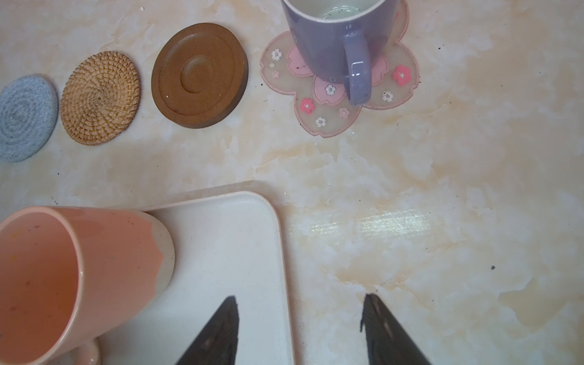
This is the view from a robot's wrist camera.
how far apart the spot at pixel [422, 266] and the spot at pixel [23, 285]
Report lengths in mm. 303 millimetres
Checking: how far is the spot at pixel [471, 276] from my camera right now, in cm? 19.2 centimetres
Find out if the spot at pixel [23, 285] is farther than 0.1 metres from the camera yes
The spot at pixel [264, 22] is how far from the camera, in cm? 26.5 centimetres
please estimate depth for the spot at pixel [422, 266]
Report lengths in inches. 7.9 inches
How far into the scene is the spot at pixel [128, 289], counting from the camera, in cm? 18.2 centimetres
